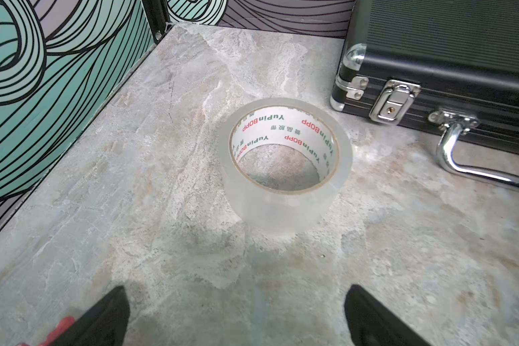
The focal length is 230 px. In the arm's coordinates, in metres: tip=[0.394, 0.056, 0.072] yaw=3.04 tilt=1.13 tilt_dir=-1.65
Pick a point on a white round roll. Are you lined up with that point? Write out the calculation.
White round roll: at (273, 121)
Where the gripper would land if lowered straight down: (239, 316)
Error right in the image ≈ 0.034 m
Error up in the image ≈ 0.134 m
Image right, in the arm's axes = (cos(yaw), sin(yaw)) = (cos(3.04), sin(3.04)) = (-0.995, 0.101)
Image up, in the arm's axes = (-sin(yaw), cos(yaw)) = (-0.101, -0.995)
Move = error right * image right + error up * image up = 0.034 * (-0.995, 0.101) + 0.134 * (-0.101, -0.995) = (-0.047, -0.130) m
Goal = tip + move = (0.394, 0.056) + (-0.047, -0.130) = (0.347, -0.074) m
Distance to move = sqrt((-0.047)^2 + (-0.130)^2) = 0.138 m
Lined up (within 0.02 m)? 0.138 >= 0.02, so no
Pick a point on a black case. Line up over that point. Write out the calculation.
Black case: at (469, 40)
Where the gripper would land if lowered straight down: (239, 316)
Error right in the image ≈ 0.209 m
Error up in the image ≈ 0.185 m
Image right, in the arm's axes = (cos(yaw), sin(yaw)) = (cos(3.04), sin(3.04)) = (-0.995, 0.101)
Image up, in the arm's axes = (-sin(yaw), cos(yaw)) = (-0.101, -0.995)
Move = error right * image right + error up * image up = 0.209 * (-0.995, 0.101) + 0.185 * (-0.101, -0.995) = (-0.227, -0.163) m
Goal = tip + move = (0.394, 0.056) + (-0.227, -0.163) = (0.167, -0.107) m
Distance to move = sqrt((-0.227)^2 + (-0.163)^2) = 0.279 m
Lined up before moving (within 0.02 m)? 0.279 >= 0.02, so no
